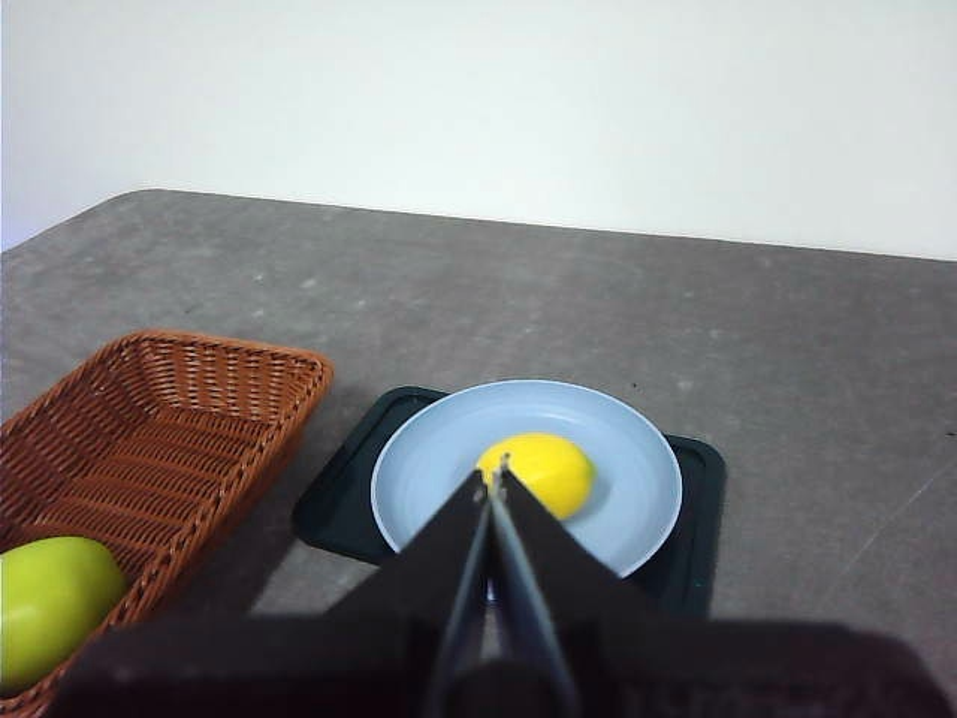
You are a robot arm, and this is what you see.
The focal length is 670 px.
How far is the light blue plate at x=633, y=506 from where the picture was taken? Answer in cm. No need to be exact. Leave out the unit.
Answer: 44
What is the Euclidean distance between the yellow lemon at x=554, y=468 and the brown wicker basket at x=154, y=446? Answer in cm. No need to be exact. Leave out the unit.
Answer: 30
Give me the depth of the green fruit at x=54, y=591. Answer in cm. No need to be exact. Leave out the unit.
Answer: 32
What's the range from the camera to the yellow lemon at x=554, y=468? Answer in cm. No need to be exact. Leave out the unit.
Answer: 40
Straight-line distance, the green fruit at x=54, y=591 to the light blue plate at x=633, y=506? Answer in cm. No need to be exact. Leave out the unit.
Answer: 32
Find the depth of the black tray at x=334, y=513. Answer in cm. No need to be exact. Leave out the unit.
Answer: 45
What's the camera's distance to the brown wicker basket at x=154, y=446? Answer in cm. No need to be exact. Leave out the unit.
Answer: 50
